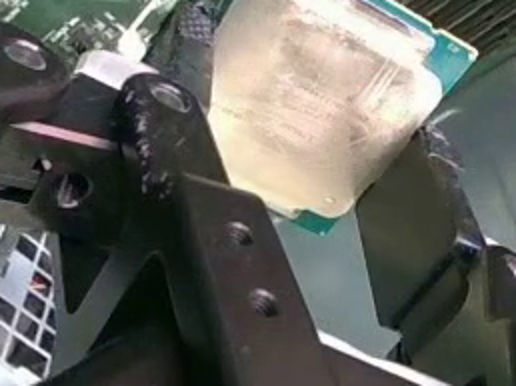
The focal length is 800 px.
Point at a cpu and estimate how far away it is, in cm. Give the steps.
Position in the image: (315, 107)
Edges: (213, 34), (403, 146)
Apparent span = √((403 − 213)² + (146 − 34)²) = 221 px
Actual span ≈ 4.2 cm
Depth = focal length × actual span ÷ apparent span = 800 × 4.2 ÷ 221 = 15.2 cm
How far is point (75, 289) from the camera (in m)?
0.107
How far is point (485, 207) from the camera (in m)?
0.278
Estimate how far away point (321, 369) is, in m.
0.074
